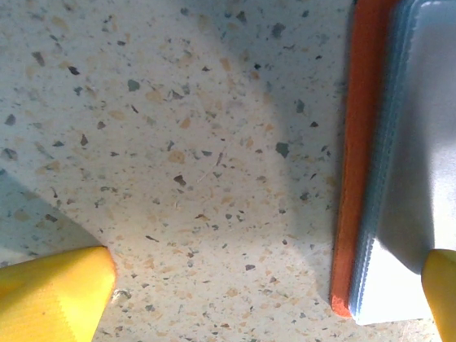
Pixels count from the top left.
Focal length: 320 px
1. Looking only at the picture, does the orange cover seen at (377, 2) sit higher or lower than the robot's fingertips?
The orange cover seen at (377, 2) is higher in the picture.
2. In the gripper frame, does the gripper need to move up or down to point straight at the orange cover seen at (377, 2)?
Shift up.
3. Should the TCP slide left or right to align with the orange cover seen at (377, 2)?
Confirmed: right.
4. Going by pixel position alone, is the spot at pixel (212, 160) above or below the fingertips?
The spot at pixel (212, 160) appears above the fingertips in the frame.
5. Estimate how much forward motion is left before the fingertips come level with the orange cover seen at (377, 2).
0.9 cm ahead.
